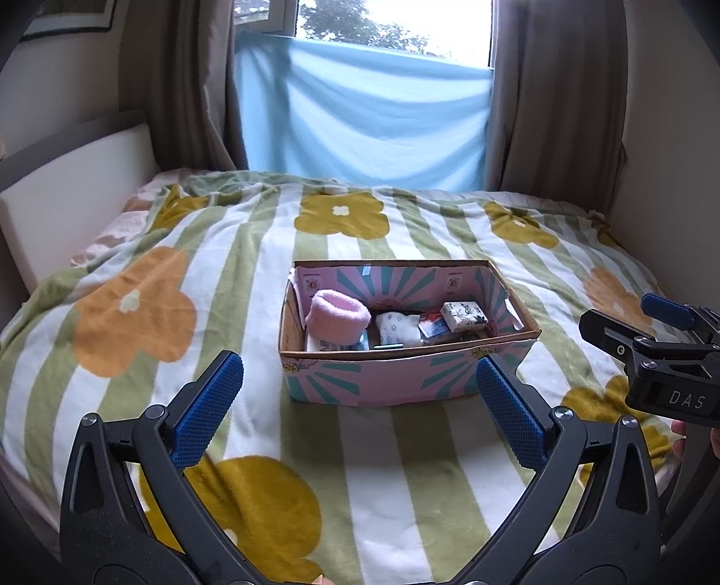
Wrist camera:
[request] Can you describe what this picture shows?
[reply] A decorated open box holding a few small items sits on a bed with a striped, flowery cover, in front of a partly covered window, with dark gripper jaws with blue pads in the foreground.
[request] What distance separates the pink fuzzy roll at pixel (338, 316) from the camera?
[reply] About 333 millimeters.
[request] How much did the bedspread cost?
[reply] I can't tell what the bedspread cost from a photo.
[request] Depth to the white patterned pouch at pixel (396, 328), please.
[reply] About 384 millimeters.
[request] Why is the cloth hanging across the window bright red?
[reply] The cloth across the window is actually light blue, not red.
